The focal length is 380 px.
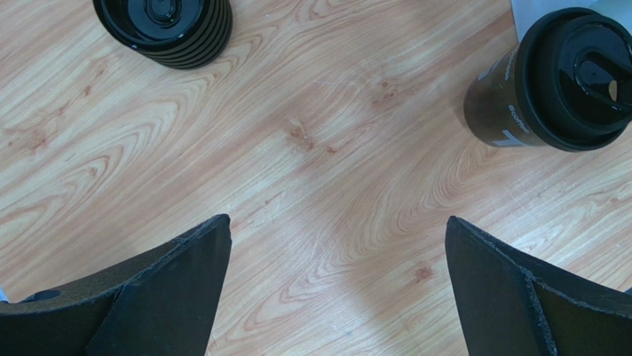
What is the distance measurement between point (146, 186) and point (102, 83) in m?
0.108

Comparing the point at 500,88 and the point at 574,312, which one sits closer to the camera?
the point at 574,312

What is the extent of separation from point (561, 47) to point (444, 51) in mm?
141

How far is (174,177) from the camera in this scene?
37.0 cm

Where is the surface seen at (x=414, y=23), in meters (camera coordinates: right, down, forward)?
(0.092, -0.143, 0.349)

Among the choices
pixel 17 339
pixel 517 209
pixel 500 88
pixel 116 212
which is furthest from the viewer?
pixel 116 212

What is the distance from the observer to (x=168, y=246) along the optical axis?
4.33 inches

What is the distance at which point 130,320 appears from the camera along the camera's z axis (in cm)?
8.0

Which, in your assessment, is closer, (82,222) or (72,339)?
(72,339)

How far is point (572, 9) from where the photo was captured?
0.224m

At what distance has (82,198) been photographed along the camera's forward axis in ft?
1.241

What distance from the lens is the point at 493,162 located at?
341 millimetres

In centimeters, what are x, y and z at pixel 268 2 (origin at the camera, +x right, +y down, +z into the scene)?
(-4.4, -16.5, 36.2)

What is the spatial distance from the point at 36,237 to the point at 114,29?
224mm

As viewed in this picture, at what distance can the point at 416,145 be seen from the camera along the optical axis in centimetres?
34.8

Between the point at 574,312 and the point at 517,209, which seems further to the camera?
the point at 517,209

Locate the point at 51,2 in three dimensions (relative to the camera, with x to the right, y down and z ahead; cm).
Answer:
(-25.5, -17.0, 38.3)

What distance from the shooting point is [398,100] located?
0.350 meters

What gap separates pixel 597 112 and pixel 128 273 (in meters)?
0.254

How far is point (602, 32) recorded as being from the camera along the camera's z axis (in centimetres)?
21.5

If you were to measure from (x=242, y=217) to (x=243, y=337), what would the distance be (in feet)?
0.371

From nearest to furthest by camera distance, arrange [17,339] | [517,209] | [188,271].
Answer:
[17,339] → [188,271] → [517,209]

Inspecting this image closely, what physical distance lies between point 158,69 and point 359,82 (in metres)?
0.191
